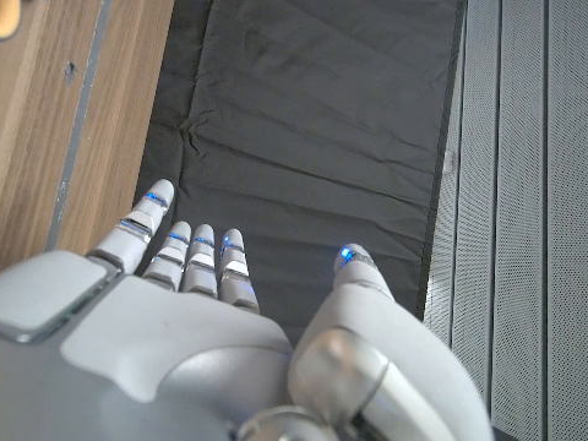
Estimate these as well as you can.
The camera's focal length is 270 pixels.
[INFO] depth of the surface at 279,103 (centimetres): 71.6
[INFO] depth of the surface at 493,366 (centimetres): 138.9
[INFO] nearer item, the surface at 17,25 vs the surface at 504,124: surface at 17,25
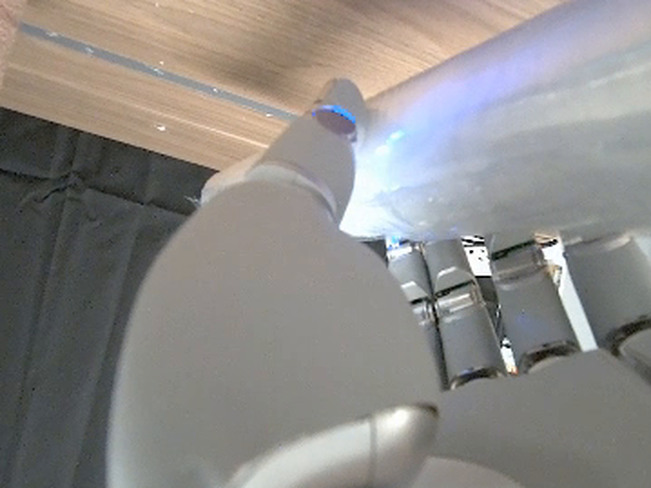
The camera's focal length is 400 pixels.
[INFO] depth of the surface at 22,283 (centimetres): 68.3
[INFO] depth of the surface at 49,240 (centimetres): 68.5
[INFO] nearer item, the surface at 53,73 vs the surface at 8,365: surface at 53,73
